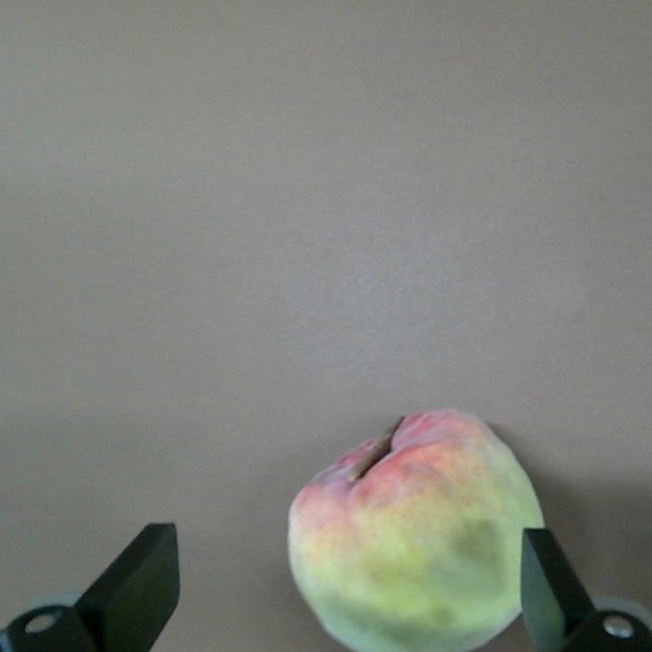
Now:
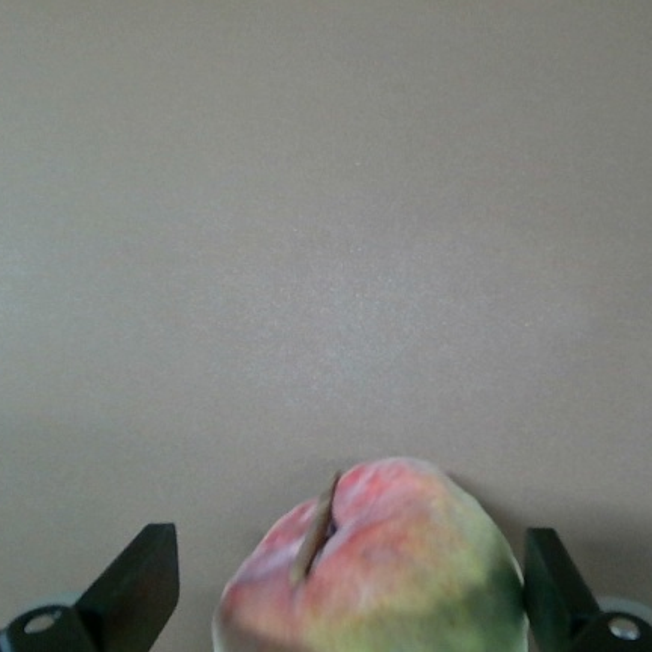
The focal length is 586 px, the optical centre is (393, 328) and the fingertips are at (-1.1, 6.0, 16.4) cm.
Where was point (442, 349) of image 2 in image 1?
[459, 326]
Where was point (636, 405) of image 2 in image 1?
[629, 364]
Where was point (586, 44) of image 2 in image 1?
[572, 44]
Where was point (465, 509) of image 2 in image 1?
[496, 450]
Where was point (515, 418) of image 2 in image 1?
[525, 383]
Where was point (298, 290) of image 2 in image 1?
[330, 283]
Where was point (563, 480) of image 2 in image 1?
[570, 432]
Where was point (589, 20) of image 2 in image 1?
[573, 21]
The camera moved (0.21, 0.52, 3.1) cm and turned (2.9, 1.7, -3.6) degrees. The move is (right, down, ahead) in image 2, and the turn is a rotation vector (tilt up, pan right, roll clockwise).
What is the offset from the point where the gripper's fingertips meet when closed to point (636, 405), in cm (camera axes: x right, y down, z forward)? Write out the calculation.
Same point in image 1: (629, 364)
Lens distortion: small
Corrected for the turn = (629, 364) rotated by (-2.9, -1.7, 3.6) degrees = (607, 407)
Disparity in x = 607 − 636 = -29 px
Pixels from centre = 607 − 393 = 214 px
Depth = (focal length × move right − pixels from centre × move ahead) ÷ disparity = (586 × 0.21 − 214 × 3.1) ÷ (-29) = (123.06 − 663.4) ÷ (-29) = -540.34 ÷ (-29) = 18.6 cm
Right of the camera = (x − centre x) × depth ÷ focal length = (636 − 393) × 18.6 ÷ 586 = 7.7 cm
Down from the camera = (y − centre y) × depth ÷ focal length = (405 − 328) × 18.6 ÷ 586 = 2.4 cm
Offset = (right, down, depth) − fingertips = (7.7, 2.4, 18.6) − (-1.1, 6.0, 16.4) = (8.8, -3.6, 2.2) cm
Between the fingers? no
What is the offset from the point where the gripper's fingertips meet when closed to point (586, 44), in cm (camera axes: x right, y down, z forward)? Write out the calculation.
Same point in image 1: (572, 44)
Lens distortion: small
Corrected for the turn = (572, 44) rotated by (-2.9, -1.7, 3.6) degrees = (565, 93)
Disparity in y = 93 − 44 = 49 px
Pixels from centre = 93 − 328 = -235 px
Depth = (focal length × move down − pixels from centre × move ahead) ÷ disparity = (586 × 0.52 − (-235) × 3.1) ÷ 49 = (304.72 − (-728.5)) ÷ 49 = 1033.22 ÷ 49 = 21.1 cm
Right of the camera = (x − centre x) × depth ÷ focal length = (586 − 393) × 21.1 ÷ 586 = 6.9 cm
Down from the camera = (y − centre y) × depth ÷ focal length = (44 − 328) × 21.1 ÷ 586 = -10.2 cm
Offset = (right, down, depth) − fingertips = (6.9, -10.2, 21.1) − (-1.1, 6.0, 16.4) = (8.0, -16.2, 4.7) cm
Between the fingers? no
